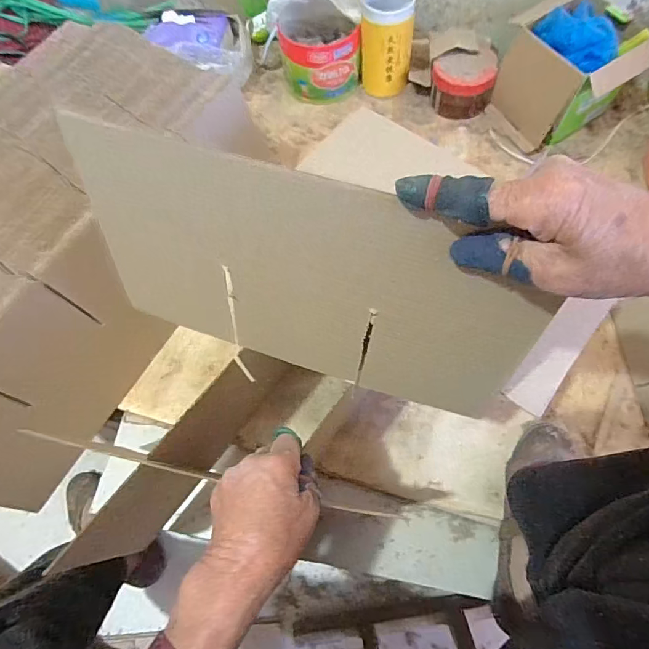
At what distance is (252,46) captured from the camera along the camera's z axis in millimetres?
764

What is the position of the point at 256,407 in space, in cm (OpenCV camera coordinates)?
(-8.3, 10.1, 52.5)

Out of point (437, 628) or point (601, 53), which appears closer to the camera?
point (601, 53)

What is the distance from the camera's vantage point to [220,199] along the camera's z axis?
27.5cm

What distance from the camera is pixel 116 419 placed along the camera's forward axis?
1.767 ft

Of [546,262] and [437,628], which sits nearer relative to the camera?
[546,262]

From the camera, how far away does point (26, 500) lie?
45.8 centimetres

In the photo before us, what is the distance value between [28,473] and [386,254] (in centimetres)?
44.6

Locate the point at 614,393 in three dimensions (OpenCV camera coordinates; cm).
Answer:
(34.4, 8.1, 51.3)

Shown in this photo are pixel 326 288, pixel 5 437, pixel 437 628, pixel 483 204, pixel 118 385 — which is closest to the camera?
pixel 483 204

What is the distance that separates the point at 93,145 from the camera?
27.4 centimetres

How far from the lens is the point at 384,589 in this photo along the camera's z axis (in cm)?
62.9

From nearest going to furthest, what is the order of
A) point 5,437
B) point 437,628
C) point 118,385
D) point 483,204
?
point 483,204 → point 5,437 → point 118,385 → point 437,628

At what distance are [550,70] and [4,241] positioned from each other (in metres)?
0.69

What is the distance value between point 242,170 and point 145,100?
346 mm

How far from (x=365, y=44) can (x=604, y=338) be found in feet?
1.77

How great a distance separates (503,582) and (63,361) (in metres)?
0.51

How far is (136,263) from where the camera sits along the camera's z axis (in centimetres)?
34.7

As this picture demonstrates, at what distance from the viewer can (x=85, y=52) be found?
1.793 feet

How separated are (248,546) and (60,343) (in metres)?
0.32

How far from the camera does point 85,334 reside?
1.554 feet

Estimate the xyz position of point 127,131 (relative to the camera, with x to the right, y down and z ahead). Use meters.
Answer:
(-0.120, -0.117, 0.263)

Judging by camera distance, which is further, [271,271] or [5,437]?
[5,437]
